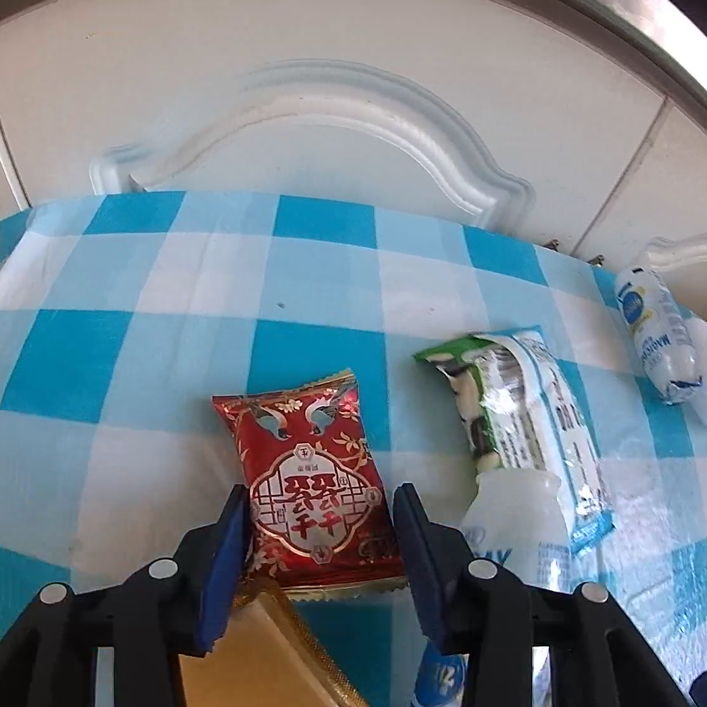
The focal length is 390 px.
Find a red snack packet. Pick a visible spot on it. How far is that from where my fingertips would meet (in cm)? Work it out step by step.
Where the fingertips would meet: pixel (323, 498), depth ~ 13.1 cm
Red snack packet: pixel (311, 491), depth ~ 10.8 cm
Forward = object depth - fingertip depth = 10.8 - 13.1 = -2.3 cm
Right of the fingertips ~ -0.3 cm
Down from the fingertips ~ -0.8 cm
Distance = sqrt(forward**2 + right**2 + down**2) = sqrt((-2.3)**2 + (-0.3)**2 + (-0.8)**2) = 2.5 cm
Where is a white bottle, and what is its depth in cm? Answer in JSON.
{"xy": [501, 548], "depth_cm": 9.3}
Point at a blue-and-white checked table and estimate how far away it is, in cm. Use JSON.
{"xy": [128, 359], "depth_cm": 14.6}
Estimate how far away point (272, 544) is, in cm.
9.9
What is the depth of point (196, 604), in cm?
6.7
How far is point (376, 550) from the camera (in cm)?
10.0
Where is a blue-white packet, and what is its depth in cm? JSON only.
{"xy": [539, 422], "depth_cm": 13.9}
